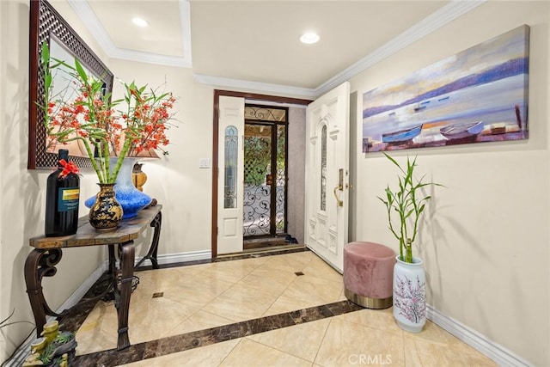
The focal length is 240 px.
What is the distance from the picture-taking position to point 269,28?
2.00m

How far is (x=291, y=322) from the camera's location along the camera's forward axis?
5.99 ft

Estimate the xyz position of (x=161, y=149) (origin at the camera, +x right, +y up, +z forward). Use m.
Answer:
(-1.27, 0.38, 2.69)

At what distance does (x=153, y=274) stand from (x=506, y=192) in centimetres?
312

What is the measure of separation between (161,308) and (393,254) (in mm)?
2008

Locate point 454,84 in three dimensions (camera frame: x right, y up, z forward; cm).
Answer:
(123, 68, 166)

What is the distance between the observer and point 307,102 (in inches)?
140

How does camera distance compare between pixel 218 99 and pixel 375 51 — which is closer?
pixel 375 51

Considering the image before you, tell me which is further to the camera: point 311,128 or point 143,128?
point 311,128

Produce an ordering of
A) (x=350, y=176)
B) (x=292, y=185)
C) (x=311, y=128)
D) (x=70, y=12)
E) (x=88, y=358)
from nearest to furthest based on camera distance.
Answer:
1. (x=88, y=358)
2. (x=70, y=12)
3. (x=350, y=176)
4. (x=311, y=128)
5. (x=292, y=185)

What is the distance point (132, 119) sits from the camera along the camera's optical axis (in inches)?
67.5

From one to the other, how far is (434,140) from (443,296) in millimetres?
1160

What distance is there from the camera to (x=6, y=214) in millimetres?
1281

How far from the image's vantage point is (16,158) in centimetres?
135

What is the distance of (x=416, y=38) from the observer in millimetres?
1984

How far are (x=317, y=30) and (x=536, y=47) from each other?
4.55 feet

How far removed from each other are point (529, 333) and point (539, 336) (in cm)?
4

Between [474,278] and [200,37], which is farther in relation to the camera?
[200,37]

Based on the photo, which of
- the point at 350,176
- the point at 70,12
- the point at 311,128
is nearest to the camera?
the point at 70,12

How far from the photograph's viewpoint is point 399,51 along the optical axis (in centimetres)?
216

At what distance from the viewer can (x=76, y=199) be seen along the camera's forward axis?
4.84 feet

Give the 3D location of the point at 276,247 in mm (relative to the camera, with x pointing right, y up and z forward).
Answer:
(20, -1007, 3818)

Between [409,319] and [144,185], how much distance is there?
2941 millimetres
